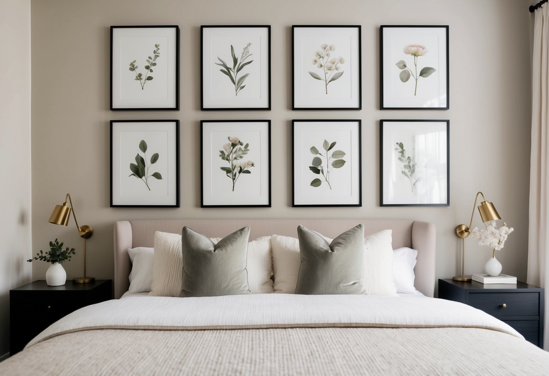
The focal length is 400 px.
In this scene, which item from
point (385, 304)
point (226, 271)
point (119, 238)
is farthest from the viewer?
point (119, 238)

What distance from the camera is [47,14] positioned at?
3010 mm

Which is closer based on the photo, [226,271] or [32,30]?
[226,271]

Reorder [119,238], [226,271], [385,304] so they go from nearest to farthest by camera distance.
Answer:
1. [385,304]
2. [226,271]
3. [119,238]

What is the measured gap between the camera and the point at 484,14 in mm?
3066

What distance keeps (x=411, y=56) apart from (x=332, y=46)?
61 cm

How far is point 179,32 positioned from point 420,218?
2.31 m

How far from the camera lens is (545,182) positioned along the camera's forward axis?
2.80 meters

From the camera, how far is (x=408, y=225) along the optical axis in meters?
2.94

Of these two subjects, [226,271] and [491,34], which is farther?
[491,34]

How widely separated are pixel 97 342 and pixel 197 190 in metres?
1.64

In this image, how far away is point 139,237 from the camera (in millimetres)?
2900

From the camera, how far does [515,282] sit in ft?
8.84

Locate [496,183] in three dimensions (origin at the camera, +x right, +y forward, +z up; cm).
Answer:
(170, 305, 4)

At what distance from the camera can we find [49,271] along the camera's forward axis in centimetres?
271

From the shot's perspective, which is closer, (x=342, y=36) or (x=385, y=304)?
(x=385, y=304)

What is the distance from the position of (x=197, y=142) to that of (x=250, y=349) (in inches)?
76.1

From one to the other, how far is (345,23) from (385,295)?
203 centimetres

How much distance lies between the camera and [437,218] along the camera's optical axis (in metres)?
3.04

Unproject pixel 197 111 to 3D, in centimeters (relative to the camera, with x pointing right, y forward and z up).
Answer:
(-59, 301, 58)

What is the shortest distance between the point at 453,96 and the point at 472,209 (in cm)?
88

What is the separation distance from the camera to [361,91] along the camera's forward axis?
301 cm

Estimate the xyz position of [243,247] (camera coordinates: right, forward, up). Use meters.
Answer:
(-0.18, 2.39, -0.36)
